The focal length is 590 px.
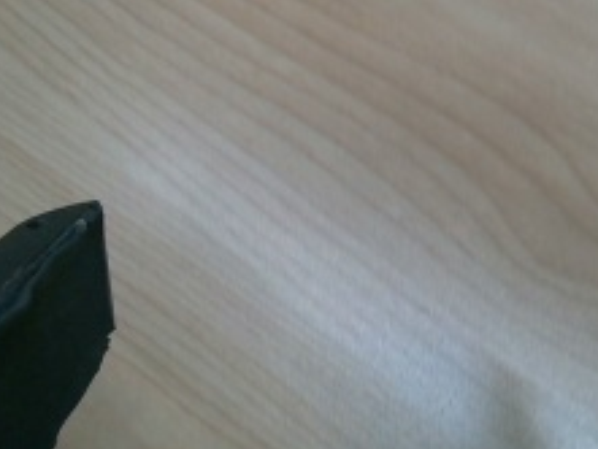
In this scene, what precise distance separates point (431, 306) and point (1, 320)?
0.101 metres

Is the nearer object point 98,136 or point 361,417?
point 361,417

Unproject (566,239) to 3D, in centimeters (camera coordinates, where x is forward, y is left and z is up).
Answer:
(14.8, -6.9, -0.4)

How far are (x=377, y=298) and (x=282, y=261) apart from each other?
0.026m

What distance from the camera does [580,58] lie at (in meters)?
0.175

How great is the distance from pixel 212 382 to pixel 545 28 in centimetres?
14.6

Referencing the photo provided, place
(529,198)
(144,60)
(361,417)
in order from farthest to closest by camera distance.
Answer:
(144,60) → (529,198) → (361,417)

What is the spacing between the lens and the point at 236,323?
0.474 ft

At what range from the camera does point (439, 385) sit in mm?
135

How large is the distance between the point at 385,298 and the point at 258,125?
0.063 metres

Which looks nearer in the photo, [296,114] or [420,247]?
[420,247]

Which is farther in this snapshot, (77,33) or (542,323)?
(77,33)

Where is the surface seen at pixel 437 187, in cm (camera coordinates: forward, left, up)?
(15.8, -3.7, 1.0)

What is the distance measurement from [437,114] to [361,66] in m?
0.029

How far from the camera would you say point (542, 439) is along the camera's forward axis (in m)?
0.128

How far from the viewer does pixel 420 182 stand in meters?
0.159

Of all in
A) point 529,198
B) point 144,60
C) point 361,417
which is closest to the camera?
point 361,417

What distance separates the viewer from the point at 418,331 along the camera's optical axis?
0.461 feet

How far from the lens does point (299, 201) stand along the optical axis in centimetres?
15.9

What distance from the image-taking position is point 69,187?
166 millimetres

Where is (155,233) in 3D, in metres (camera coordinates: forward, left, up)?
(0.157, 0.038, -0.002)

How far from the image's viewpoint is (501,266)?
0.480ft

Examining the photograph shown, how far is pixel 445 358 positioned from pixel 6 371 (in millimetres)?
98
